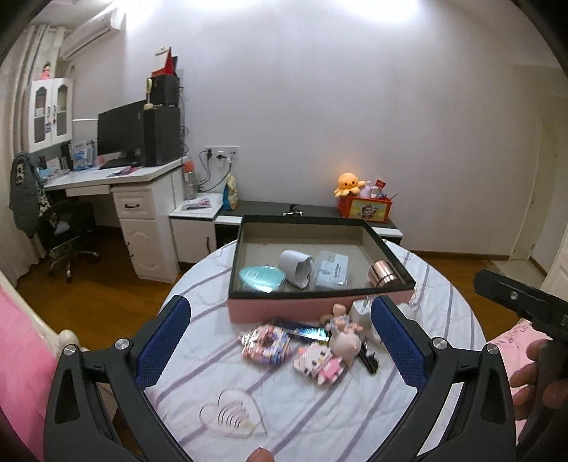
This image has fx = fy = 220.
Horizontal move in the image needed to bring the copper tin seen at (385,274) to the teal lid: left.
For the red toy box seen at (366,208) to get to the teal lid, it must be dragged across the image to the left.
Compared with the copper tin seen at (385,274), the white cup sits to the left in the photo.
To reach the white plug, the teal lid would have to move horizontally in the image, toward the right.
